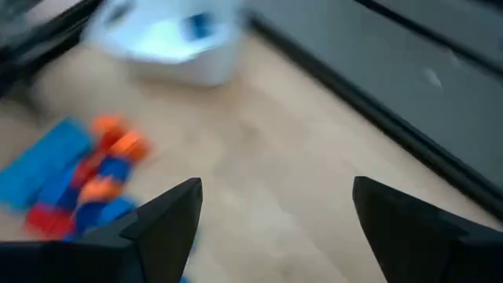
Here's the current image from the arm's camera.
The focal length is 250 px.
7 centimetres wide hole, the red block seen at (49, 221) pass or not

Yes.

